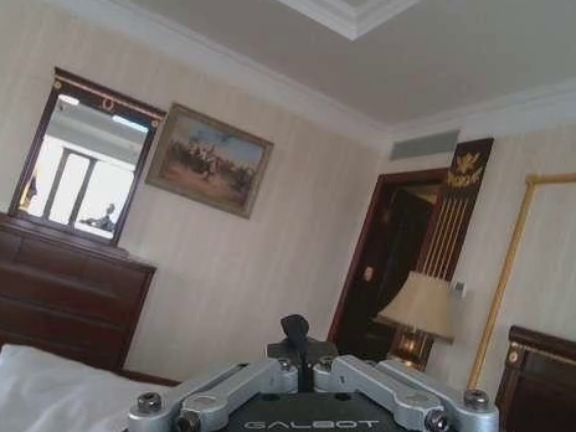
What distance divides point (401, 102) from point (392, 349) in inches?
69.37

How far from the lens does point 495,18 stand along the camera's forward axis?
2331 mm

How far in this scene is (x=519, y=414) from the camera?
2.228 m

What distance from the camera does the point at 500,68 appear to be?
108.17 inches

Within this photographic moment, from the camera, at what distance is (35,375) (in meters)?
1.251

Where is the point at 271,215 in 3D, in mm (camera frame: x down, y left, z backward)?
(-2, 129, -3763)

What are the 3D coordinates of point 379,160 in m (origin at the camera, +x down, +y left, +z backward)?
(-0.455, -0.755, -4.120)

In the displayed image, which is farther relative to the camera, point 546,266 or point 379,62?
point 379,62

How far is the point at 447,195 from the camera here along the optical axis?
3213 mm

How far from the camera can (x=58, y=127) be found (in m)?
3.136

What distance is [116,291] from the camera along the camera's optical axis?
2876 mm

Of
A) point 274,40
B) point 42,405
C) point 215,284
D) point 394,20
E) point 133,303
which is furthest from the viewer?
point 215,284

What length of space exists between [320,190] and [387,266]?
805mm

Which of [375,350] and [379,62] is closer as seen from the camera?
[379,62]

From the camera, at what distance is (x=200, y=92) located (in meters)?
3.536

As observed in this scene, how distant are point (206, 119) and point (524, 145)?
6.794 ft

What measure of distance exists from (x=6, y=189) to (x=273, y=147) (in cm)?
185.8

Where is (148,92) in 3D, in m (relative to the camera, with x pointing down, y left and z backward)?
(-0.854, 0.967, -3.392)

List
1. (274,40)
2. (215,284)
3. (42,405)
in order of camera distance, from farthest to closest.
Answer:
(215,284) > (274,40) > (42,405)

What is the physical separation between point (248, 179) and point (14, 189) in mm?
1581

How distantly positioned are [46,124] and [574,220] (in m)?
3.056

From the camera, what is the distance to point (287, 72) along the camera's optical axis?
12.001 ft
